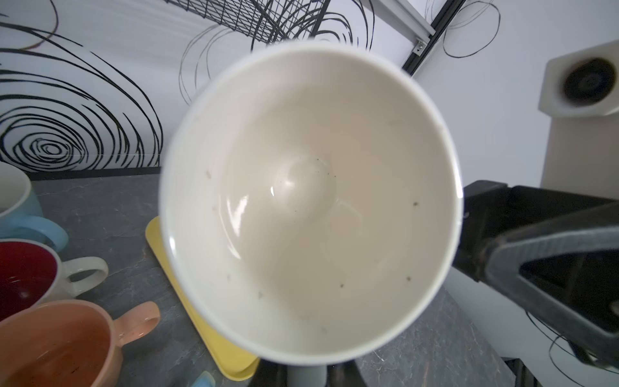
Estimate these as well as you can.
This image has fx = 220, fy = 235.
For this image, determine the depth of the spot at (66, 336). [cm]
Approx. 20.9 cm

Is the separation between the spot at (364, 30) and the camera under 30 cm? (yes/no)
No

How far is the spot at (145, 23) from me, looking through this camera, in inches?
Approx. 12.0 in

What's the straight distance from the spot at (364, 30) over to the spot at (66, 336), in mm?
Approx. 672 mm

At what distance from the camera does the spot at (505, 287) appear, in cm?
Approx. 9.2 cm

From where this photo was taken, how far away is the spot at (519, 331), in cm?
Approx. 55.0 cm

